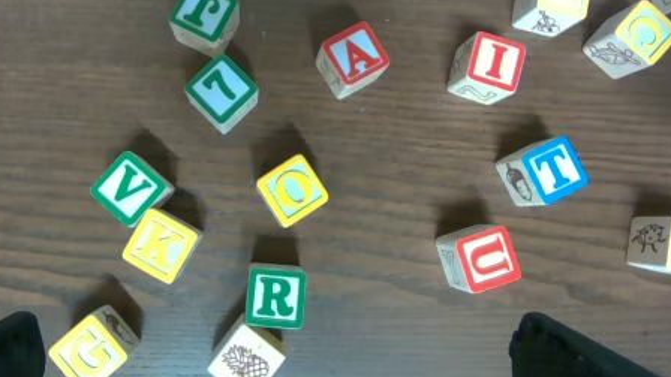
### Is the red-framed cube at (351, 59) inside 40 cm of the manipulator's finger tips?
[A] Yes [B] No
[A]

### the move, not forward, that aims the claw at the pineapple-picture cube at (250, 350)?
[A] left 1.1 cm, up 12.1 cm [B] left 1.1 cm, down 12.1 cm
[B]

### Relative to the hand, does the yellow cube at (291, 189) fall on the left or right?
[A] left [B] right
[B]

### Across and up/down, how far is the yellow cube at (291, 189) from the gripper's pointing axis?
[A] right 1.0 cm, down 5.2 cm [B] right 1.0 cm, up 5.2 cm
[A]

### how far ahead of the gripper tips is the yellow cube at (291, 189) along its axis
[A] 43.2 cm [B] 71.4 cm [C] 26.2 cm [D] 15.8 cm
[D]

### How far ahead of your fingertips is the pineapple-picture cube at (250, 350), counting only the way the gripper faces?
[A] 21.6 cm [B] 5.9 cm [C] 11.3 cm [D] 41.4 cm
[C]

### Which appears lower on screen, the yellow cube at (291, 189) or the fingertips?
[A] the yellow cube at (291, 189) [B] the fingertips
[B]

